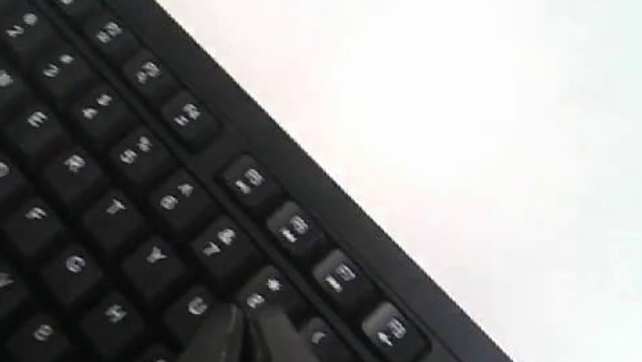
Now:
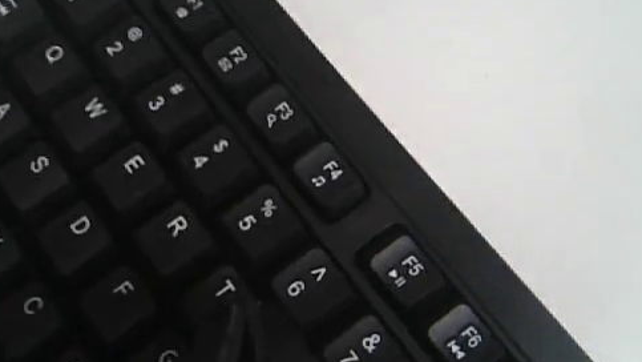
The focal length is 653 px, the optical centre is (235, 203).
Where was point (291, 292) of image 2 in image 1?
[162, 200]
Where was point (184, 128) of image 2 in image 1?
[74, 87]
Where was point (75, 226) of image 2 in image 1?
out of view
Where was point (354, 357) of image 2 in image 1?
[210, 241]
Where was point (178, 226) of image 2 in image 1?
[74, 161]
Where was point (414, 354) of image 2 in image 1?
[254, 235]
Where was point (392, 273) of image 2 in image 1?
[236, 178]
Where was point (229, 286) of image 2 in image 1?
[115, 201]
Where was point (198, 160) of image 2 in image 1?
[87, 110]
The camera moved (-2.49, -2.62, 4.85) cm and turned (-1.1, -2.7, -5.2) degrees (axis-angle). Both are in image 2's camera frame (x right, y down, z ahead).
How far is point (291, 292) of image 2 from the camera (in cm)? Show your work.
Same point in image 1: (162, 200)
Lens distortion: small
Without the rotation = (162, 200) rotated by (1.1, 2.7, 5.2) degrees = (194, 182)
Shift in y = 182 − 292 = -110 px
Pixels from centre = 182 − 203 = -21 px
Depth = (focal length × move down − pixels from centre × move ahead) ÷ shift = (653 × (-2.62) − (-21) × 4.85) ÷ (-110) = (-1710.86 − (-101.85)) ÷ (-110) = -1609.01 ÷ (-110) = 14.6 cm
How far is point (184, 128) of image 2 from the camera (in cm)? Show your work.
Same point in image 1: (74, 87)
Lens distortion: small
Without the rotation = (74, 87) rotated by (1.1, 2.7, 5.2) degrees = (117, 63)
Shift in x = 117 − 184 = -67 px
Pixels from centre = 117 − 235 = -118 px
Depth = (focal length × move right − pixels from centre × move ahead) ÷ shift = (653 × (-2.49) − (-118) × 4.85) ÷ (-67) = (-1625.97 − (-572.3)) ÷ (-67) = -1053.67 ÷ (-67) = 15.7 cm
